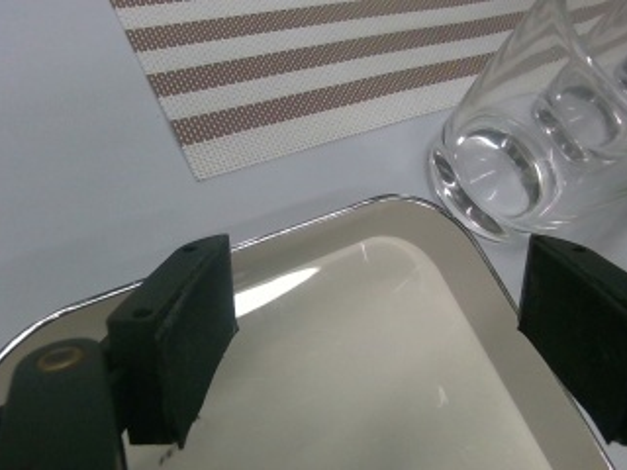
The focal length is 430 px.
Input: Camera-to-point (580, 241) range?
Output: approx. 19 centimetres
Input: Estimate how far from the lens point (214, 89) is.
Output: approx. 17 centimetres
Input: Determine the additional camera distance of point (226, 212) over point (145, 388).
Output: approx. 9 centimetres
Input: How far away from the viewer does point (339, 73) sit?
Output: approx. 19 centimetres
Input: Does the gap between the lens and point (385, 382) exceed 18 centimetres? Reply YES or NO.
Output: NO
Input: Let me know the depth of point (263, 167).
Output: approx. 16 centimetres
